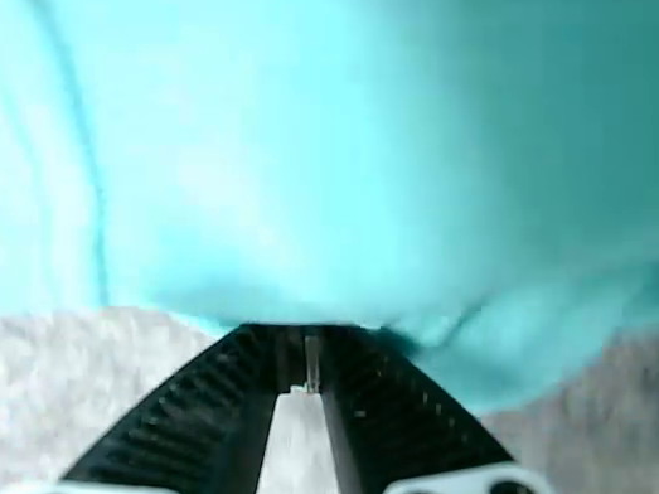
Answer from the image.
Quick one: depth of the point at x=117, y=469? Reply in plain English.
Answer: Looks like 82 millimeters.
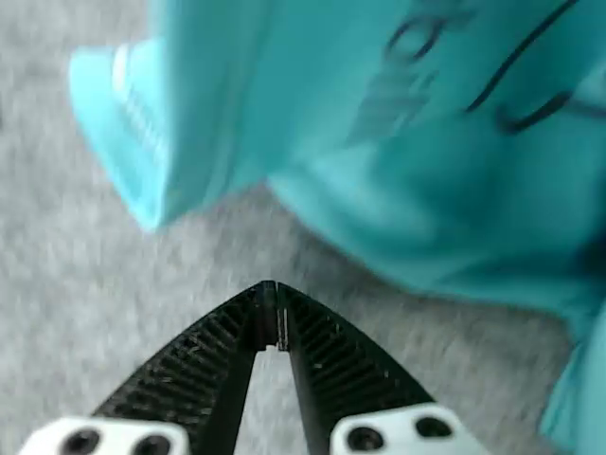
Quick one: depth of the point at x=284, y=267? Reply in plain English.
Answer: Looks like 163 millimeters.
